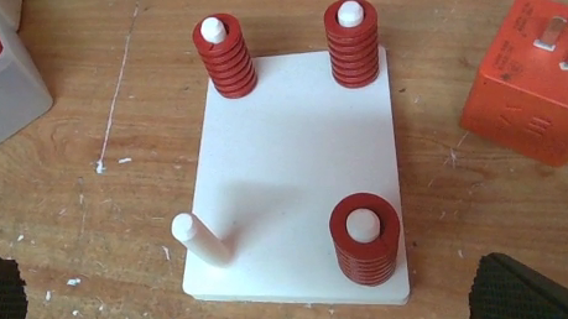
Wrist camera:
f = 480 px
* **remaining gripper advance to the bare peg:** 0.11 m
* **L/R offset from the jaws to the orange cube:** 0.15 m right
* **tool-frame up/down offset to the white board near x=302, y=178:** 0.09 m down
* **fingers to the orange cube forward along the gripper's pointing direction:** 0.14 m
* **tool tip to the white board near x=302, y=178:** 0.19 m
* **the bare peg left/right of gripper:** Left
